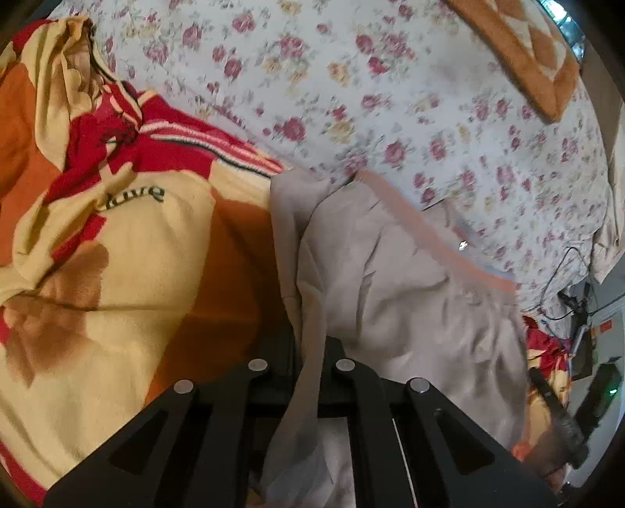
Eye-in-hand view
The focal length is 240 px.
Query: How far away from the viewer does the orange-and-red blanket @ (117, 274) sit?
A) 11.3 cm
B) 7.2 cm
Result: A) 11.3 cm
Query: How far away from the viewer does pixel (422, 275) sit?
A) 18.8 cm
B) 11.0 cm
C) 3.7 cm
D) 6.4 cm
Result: A) 18.8 cm
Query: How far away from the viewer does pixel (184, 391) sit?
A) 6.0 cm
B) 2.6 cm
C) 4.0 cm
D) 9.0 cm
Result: A) 6.0 cm
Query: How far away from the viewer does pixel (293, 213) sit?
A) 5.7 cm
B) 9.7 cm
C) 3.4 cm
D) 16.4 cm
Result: D) 16.4 cm
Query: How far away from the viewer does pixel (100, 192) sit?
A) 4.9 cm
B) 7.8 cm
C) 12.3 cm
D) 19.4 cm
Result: C) 12.3 cm
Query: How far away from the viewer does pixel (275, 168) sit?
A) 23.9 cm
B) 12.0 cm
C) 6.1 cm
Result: A) 23.9 cm
